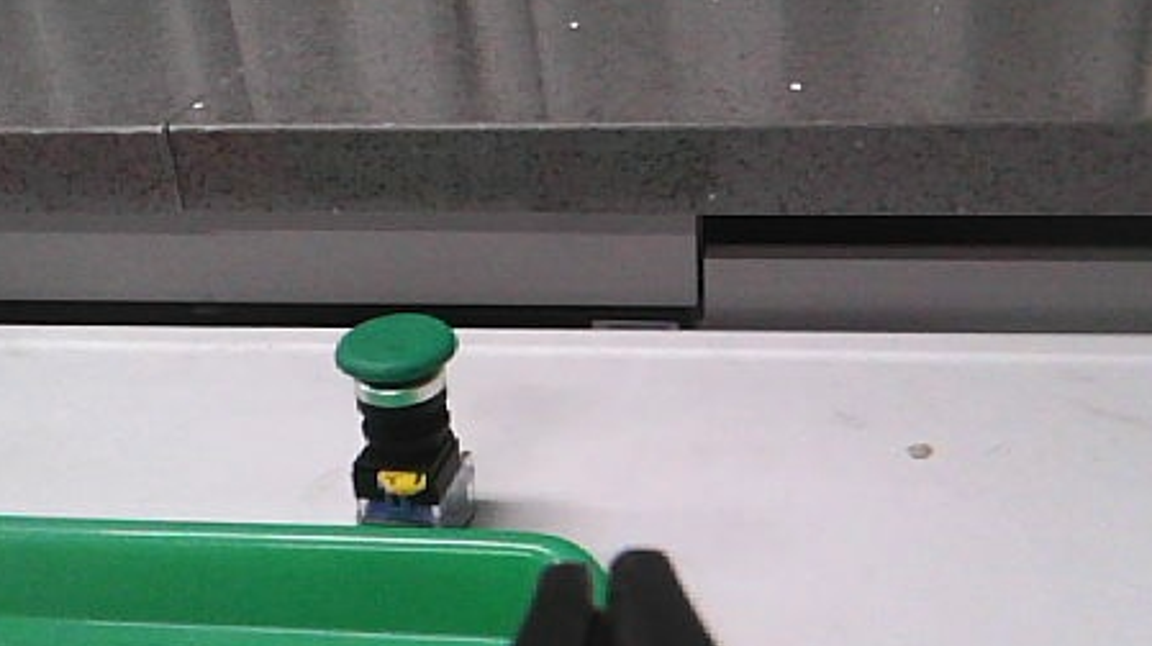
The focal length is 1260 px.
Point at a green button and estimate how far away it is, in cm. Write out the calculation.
Pixel: (398, 349)
Opposite edges: (337, 349), (455, 349)
Apparent size = 455 - 337 = 118 px
True size ≈ 3.7 cm
Depth = focal length * true size / apparent size = 1260 * 3.7 / 118 = 39.5 cm
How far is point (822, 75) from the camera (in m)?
0.56
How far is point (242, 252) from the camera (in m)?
0.57
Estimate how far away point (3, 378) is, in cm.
54.8
